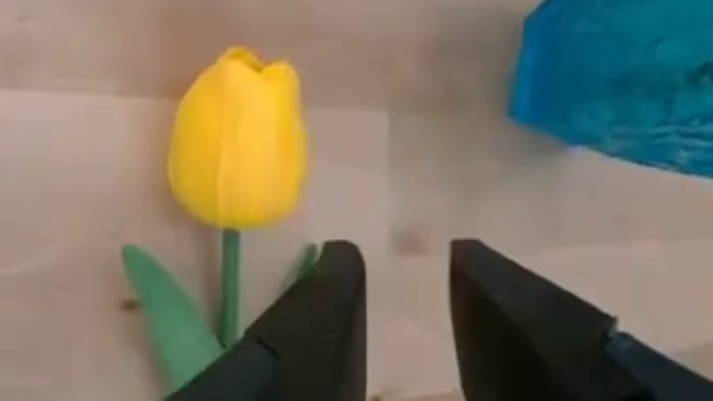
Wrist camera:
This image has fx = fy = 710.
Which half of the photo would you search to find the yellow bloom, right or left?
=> left
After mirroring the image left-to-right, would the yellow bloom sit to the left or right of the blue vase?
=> right
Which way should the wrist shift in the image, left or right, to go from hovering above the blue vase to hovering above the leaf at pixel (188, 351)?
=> left
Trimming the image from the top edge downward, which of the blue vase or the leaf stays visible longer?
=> the leaf
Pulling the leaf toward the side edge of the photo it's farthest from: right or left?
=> right
